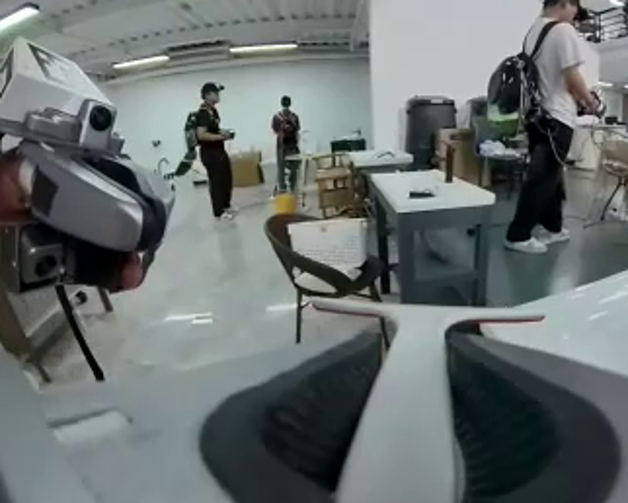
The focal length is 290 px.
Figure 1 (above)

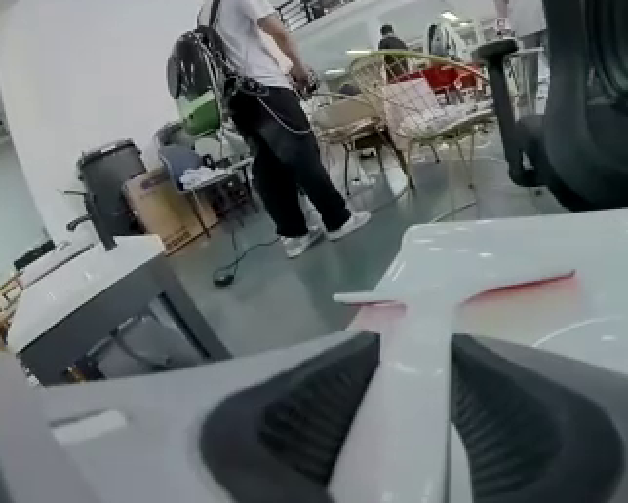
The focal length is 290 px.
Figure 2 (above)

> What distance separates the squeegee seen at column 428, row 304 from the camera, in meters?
about 0.17m
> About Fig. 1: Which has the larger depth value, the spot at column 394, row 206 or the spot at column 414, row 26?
the spot at column 414, row 26
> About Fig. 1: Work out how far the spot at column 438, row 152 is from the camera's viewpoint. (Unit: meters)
about 2.86m
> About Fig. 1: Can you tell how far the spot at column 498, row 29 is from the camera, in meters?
about 2.62m
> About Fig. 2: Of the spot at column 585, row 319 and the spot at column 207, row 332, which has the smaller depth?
the spot at column 585, row 319
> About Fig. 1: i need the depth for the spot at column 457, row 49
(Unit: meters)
about 2.70m
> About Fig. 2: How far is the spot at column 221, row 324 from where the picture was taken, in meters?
about 1.34m
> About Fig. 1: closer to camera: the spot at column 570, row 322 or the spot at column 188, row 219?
the spot at column 570, row 322
